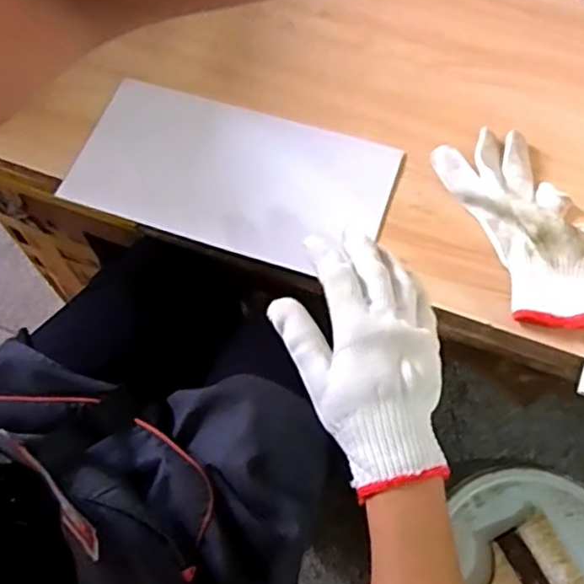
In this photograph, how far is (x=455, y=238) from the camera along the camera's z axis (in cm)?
54.4

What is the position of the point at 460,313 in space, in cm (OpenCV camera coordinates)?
(13.3, 1.7, 51.4)

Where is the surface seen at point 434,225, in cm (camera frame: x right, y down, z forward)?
(11.9, -5.5, 54.9)

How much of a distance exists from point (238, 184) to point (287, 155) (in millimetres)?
49

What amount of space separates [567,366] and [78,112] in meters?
0.473

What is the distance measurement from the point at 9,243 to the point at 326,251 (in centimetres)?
117.8

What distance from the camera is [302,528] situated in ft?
1.869

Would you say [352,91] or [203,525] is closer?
[203,525]

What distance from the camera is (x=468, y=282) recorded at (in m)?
0.526

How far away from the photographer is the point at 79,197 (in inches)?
21.93

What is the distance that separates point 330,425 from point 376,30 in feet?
1.315

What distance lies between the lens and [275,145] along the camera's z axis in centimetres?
56.5

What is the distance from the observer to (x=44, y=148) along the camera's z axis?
616 millimetres

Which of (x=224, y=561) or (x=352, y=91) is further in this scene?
(x=352, y=91)

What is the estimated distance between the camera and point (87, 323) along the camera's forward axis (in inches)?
26.12

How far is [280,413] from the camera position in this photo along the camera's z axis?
58.9cm

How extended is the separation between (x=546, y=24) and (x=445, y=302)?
31.3cm

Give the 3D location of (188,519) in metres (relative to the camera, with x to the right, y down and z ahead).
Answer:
(-0.087, 0.190, 0.544)

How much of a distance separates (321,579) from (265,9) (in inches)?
37.35

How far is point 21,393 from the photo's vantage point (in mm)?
583

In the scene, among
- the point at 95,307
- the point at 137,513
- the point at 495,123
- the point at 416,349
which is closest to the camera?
the point at 416,349

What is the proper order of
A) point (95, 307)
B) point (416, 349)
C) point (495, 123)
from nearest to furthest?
point (416, 349) < point (495, 123) < point (95, 307)

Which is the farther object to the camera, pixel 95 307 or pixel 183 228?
pixel 95 307
